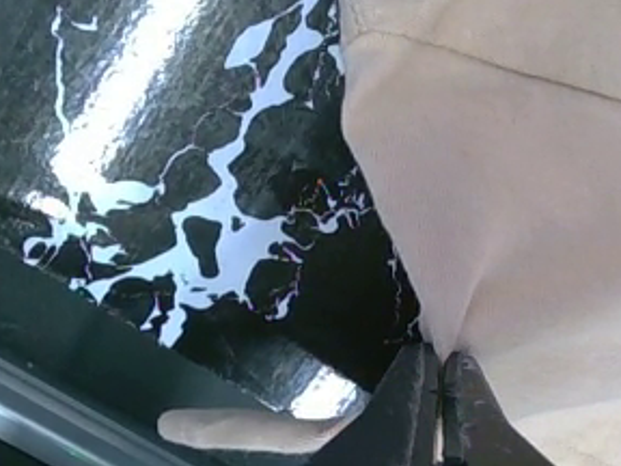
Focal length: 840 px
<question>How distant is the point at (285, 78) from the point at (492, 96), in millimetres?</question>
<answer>54</answer>
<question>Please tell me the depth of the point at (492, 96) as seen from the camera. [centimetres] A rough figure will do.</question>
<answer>21</answer>
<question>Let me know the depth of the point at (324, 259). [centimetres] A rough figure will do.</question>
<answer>24</answer>
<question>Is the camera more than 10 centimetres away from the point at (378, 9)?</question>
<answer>Yes</answer>
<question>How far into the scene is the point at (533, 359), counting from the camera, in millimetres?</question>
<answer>210</answer>
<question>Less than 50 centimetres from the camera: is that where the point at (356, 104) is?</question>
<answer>Yes</answer>
